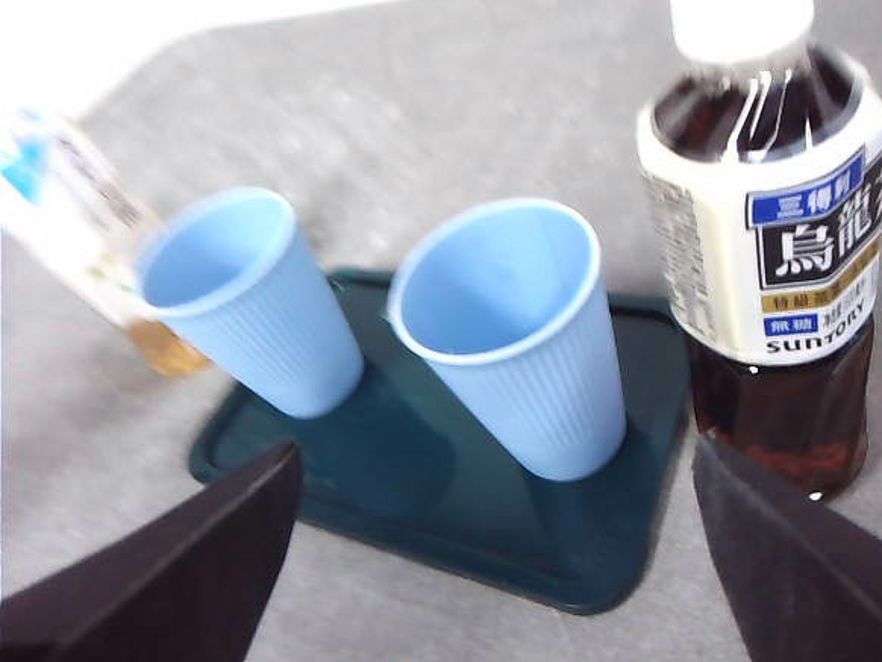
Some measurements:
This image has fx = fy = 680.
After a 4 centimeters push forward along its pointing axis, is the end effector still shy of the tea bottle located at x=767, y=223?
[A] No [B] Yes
[B]
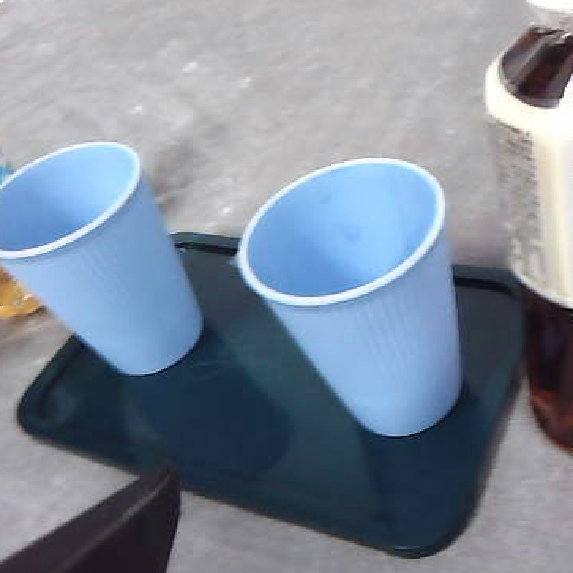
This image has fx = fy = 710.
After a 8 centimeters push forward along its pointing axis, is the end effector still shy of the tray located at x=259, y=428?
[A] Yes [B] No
[A]
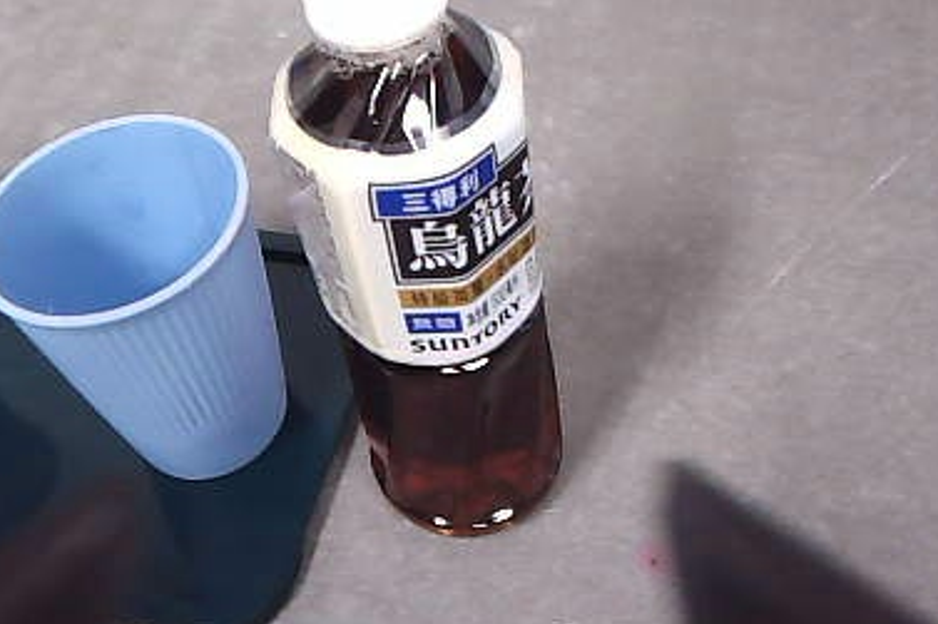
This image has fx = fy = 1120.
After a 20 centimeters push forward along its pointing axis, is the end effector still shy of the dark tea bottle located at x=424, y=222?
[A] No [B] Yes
[A]
